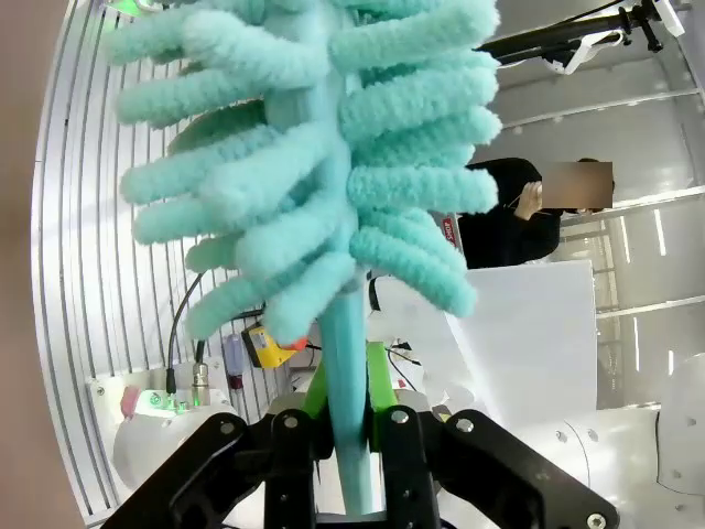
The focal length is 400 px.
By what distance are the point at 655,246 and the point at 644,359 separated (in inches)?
28.86

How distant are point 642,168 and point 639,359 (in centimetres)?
120.5

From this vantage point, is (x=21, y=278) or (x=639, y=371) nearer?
(x=21, y=278)

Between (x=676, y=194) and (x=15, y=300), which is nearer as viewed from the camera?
(x=15, y=300)

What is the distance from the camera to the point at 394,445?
0.097 meters

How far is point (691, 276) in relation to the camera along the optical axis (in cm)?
183.4

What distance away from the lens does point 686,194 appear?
1.742m

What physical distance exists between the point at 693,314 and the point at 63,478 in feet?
9.449

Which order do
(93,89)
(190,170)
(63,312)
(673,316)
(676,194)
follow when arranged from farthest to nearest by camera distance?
(673,316) > (676,194) > (93,89) > (63,312) > (190,170)

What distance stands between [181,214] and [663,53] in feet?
8.838

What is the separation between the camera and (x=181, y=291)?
401 mm

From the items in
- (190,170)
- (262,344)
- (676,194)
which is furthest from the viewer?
(676,194)

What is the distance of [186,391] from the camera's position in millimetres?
387

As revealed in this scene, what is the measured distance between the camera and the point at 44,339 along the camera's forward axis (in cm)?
26.7

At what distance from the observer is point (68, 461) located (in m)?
0.264

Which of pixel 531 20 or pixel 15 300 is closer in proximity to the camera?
pixel 15 300

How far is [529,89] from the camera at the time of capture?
2.081 metres

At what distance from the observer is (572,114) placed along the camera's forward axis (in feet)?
6.522

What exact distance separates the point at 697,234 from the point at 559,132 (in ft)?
3.583

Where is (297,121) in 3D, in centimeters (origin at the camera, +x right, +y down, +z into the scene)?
(-1.1, -3.0, 7.7)

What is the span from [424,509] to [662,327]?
273.8 centimetres

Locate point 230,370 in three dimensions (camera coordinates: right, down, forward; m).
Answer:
(-0.145, 0.117, 0.445)

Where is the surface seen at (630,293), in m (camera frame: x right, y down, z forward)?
(1.722, 0.142, 2.073)
